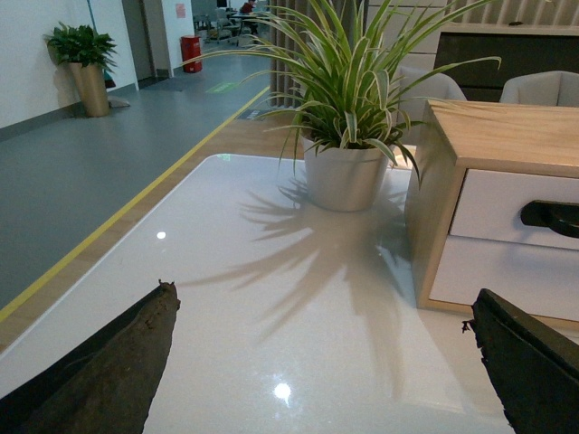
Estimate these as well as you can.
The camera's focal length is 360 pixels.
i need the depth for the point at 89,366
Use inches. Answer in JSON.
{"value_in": 2.6}

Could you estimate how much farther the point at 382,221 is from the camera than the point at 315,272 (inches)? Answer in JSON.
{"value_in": 5.0}

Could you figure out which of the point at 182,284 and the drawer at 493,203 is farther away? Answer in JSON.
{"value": "point at 182,284"}

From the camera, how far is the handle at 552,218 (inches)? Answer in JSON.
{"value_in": 13.4}

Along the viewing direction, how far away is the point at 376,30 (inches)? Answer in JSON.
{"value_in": 20.9}

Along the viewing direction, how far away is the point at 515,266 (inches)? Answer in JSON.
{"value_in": 15.6}

